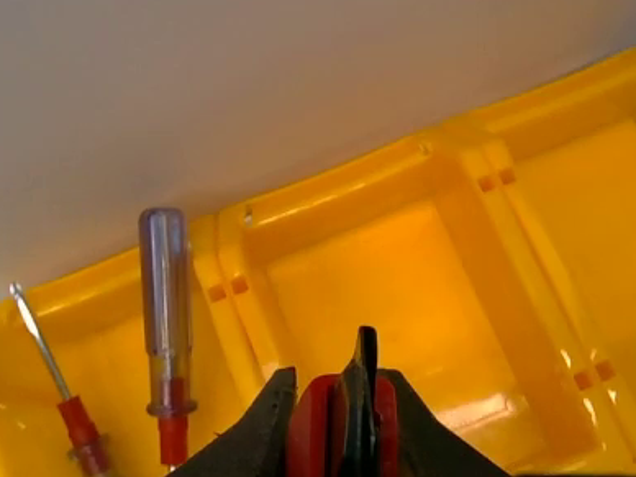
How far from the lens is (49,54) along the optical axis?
0.667 feet

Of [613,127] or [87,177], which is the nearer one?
[87,177]

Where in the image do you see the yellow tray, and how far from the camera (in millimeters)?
[463,158], 279 millimeters

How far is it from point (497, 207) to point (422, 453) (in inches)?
7.61

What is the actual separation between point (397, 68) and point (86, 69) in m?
0.126

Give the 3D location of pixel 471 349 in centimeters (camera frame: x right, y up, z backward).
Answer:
(7.8, -5.7, -32.2)

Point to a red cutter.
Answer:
(335, 471)

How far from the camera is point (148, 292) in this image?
0.285m

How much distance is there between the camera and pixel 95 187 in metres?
0.275

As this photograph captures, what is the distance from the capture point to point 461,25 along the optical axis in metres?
0.268

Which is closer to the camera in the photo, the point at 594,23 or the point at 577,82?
the point at 594,23

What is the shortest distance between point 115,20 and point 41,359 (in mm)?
182

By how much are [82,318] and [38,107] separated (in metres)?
0.135

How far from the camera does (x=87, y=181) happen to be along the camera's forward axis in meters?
0.268

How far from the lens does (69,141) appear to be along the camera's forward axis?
0.243 metres

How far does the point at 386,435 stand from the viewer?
95 mm

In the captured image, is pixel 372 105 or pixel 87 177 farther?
pixel 372 105

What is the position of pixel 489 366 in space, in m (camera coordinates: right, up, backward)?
(0.086, -0.064, -0.318)

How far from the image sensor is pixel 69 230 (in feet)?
0.970
